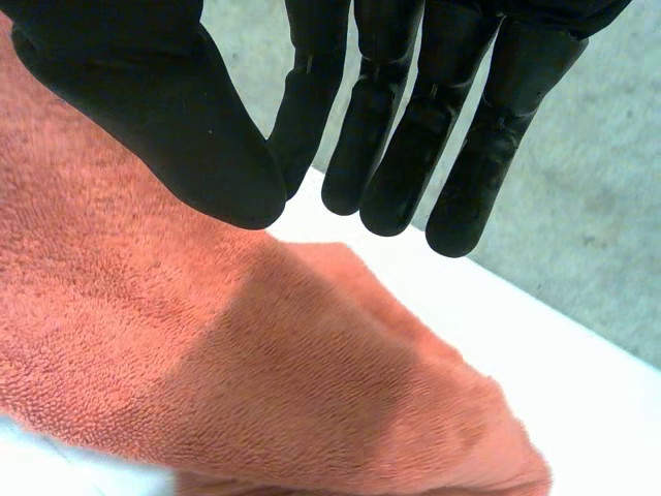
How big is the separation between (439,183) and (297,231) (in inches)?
10.46

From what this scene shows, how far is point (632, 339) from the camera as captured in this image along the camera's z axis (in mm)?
552

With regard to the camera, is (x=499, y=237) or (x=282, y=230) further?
(x=499, y=237)

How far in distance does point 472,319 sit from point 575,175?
0.24 m

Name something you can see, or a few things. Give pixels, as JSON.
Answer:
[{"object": "towel", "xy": [154, 342]}]

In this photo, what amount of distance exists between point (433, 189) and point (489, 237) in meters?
0.11

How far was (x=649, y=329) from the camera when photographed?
1.774ft

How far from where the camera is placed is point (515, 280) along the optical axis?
1.951 ft

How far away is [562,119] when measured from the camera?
522 mm

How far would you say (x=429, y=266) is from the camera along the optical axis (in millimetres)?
532

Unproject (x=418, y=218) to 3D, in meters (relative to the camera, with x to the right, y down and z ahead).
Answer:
(0.143, -0.040, 0.633)

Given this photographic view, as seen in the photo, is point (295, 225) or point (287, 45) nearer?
point (295, 225)

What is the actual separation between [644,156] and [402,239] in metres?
0.31

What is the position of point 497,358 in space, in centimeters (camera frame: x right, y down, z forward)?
(18.3, 12.2, 43.5)

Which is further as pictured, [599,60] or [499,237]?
[499,237]

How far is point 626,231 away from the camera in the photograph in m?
0.52

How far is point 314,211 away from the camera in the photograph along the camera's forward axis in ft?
1.69

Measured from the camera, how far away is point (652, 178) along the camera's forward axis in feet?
1.64
